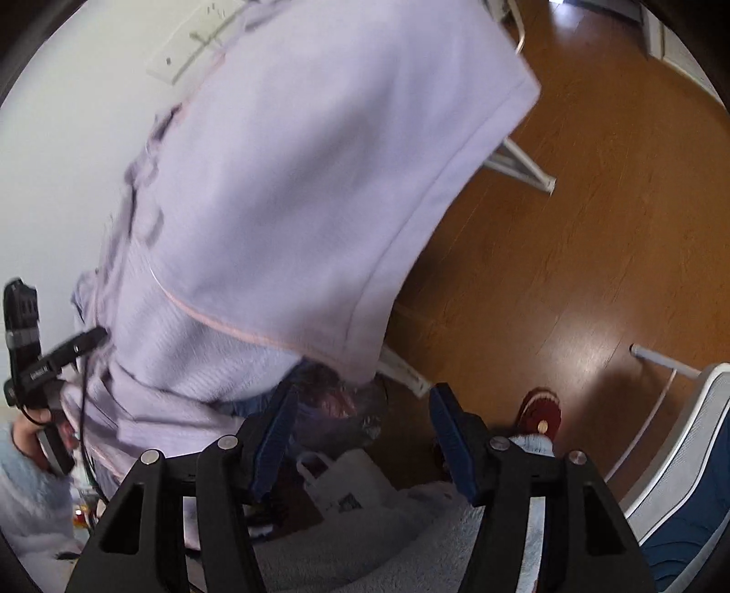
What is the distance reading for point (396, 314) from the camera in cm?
80.2

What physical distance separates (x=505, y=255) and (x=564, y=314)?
22.1cm

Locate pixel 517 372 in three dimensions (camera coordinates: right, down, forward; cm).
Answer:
(39.3, 15.3, 60.4)

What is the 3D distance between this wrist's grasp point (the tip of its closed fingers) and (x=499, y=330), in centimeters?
62.4

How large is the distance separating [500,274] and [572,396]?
0.37m

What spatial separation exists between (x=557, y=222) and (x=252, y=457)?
80.4cm

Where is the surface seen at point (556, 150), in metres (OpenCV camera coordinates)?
(0.587, -0.475, 0.573)

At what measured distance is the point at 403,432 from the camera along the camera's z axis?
0.72 metres

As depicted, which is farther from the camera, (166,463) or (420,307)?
(420,307)

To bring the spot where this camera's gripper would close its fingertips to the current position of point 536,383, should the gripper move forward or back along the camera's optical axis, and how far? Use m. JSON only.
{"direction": "forward", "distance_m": 0.442}

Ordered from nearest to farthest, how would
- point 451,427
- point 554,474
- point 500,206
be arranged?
point 554,474 < point 451,427 < point 500,206

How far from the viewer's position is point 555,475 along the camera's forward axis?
2.37 inches

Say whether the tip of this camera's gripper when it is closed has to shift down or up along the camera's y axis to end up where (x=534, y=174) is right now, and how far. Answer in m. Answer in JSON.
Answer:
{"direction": "up", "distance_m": 0.417}

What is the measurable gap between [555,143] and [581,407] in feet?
2.45

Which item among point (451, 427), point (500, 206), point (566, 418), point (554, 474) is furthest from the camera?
point (500, 206)

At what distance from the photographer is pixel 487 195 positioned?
69.3 centimetres

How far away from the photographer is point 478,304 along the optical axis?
681mm

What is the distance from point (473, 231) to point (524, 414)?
499mm

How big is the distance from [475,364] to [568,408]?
0.927ft

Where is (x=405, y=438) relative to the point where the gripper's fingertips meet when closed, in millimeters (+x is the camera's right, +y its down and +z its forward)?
(129, 319, 585)

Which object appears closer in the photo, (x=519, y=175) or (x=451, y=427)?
(x=451, y=427)

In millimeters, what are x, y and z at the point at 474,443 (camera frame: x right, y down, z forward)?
(38, 44, 80)

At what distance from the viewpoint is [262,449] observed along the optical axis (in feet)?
0.25

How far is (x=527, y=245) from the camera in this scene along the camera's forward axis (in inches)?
24.54

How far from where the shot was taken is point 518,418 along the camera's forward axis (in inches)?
22.64

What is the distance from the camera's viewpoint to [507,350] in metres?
0.62

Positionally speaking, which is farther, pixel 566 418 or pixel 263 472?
pixel 566 418
